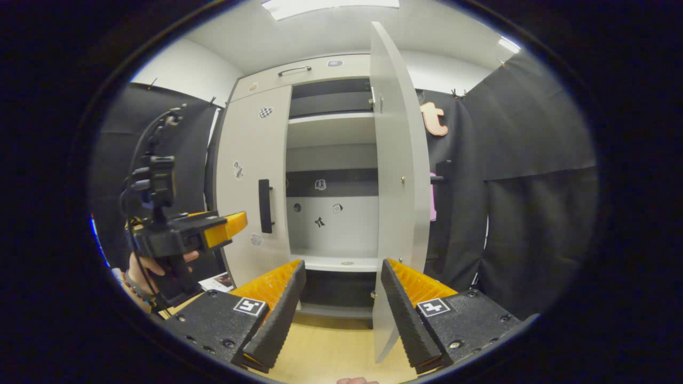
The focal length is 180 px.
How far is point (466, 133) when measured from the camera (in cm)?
47.2

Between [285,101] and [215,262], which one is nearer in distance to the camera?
[285,101]

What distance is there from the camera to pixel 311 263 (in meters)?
0.317

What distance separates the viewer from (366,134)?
0.339 meters

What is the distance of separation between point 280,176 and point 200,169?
59.4 centimetres

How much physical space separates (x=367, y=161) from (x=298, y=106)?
0.238 metres

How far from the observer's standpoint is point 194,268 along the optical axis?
0.562m

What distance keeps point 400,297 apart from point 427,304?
0.021 meters

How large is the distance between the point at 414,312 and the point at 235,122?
0.386m

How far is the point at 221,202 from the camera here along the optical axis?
283 millimetres

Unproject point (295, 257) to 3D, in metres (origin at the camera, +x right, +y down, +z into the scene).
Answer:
(-0.090, 0.121, 0.364)

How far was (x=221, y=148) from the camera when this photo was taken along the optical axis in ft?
0.881

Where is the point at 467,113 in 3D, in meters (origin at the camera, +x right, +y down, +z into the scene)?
(0.514, -0.425, 0.451)

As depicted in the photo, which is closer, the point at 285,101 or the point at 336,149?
the point at 285,101

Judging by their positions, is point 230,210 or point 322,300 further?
point 322,300

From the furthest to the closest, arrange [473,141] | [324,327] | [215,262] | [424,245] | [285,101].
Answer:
[215,262] > [473,141] > [324,327] > [285,101] > [424,245]

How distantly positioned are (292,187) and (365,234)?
24.3 centimetres

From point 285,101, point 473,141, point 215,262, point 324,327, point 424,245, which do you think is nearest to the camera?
point 424,245

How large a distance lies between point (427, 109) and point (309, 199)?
0.554 metres

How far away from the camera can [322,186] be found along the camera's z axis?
0.451 metres

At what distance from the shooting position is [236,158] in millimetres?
263

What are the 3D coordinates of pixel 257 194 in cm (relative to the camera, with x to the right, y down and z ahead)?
(-12.9, -2.6, 26.4)

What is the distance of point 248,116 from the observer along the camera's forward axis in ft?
0.817
